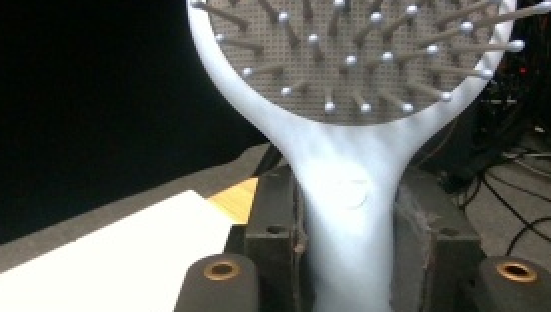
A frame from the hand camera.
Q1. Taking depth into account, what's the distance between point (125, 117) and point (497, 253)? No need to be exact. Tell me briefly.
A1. Estimated: 1119 mm.

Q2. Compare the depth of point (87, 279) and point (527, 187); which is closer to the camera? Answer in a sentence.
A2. Point (87, 279) is closest.

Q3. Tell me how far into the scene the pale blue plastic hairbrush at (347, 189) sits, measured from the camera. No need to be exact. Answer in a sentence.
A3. The pale blue plastic hairbrush at (347, 189) sits about 89 mm away.

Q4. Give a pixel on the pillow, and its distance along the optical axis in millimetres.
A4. I don't see any pillow in this image.

